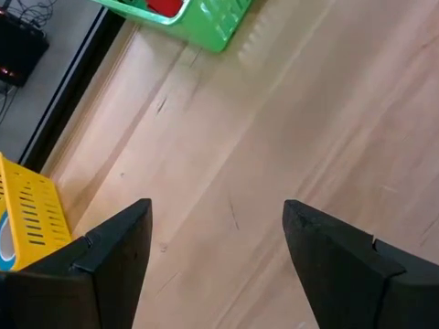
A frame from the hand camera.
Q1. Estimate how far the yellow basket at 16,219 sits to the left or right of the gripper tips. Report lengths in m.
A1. 0.141 m left.

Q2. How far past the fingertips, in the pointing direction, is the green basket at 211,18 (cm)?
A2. 9.9 cm.

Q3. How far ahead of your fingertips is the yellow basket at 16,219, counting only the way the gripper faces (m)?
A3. 0.096 m.

